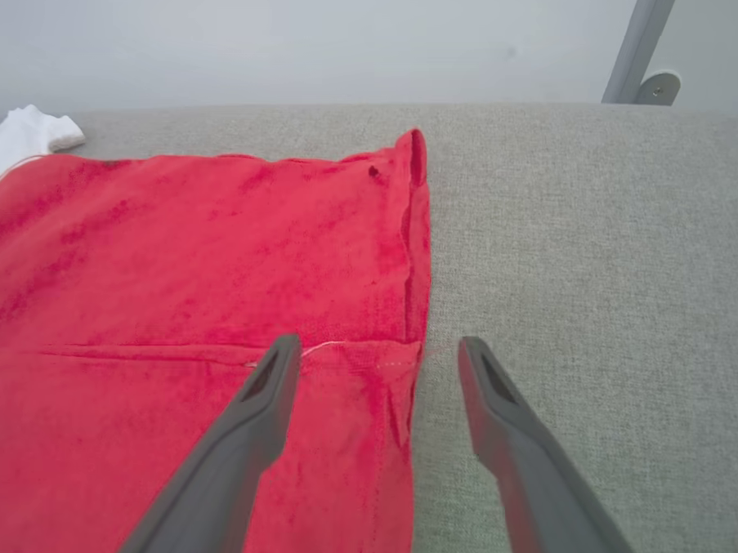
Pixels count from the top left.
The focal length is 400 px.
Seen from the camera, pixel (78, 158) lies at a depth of eleven inches.
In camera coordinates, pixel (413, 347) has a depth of seven inches.
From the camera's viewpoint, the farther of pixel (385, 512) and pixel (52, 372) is pixel (52, 372).
